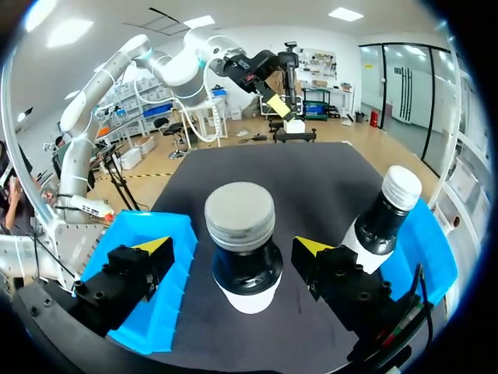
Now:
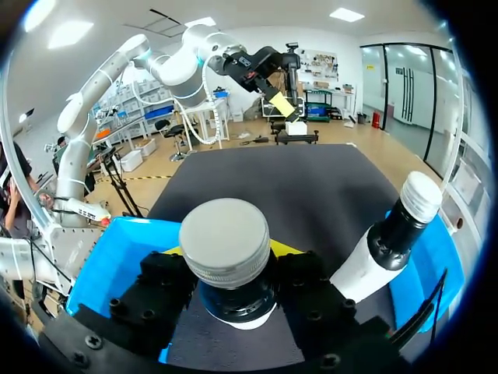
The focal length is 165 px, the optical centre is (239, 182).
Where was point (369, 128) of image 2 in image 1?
[367, 127]
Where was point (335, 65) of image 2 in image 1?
[334, 63]
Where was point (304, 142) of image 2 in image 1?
[302, 140]
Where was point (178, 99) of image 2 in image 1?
[180, 99]
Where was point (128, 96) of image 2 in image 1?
[127, 94]
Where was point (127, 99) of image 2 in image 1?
[125, 97]
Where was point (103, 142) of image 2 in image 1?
[102, 141]
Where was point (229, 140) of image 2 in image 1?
[227, 138]
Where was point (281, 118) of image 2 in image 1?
[279, 117]
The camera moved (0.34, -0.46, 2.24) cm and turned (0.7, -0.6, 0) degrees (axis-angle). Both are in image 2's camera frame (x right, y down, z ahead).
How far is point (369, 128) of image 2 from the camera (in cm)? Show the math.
Match in image 1: (367, 127)
Lens distortion: too large to triangulate
Estimated depth ≈ 280.3 cm
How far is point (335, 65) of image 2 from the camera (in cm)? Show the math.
Match in image 1: (334, 63)
Lens distortion: too large to triangulate
Estimated depth ≈ 290.5 cm
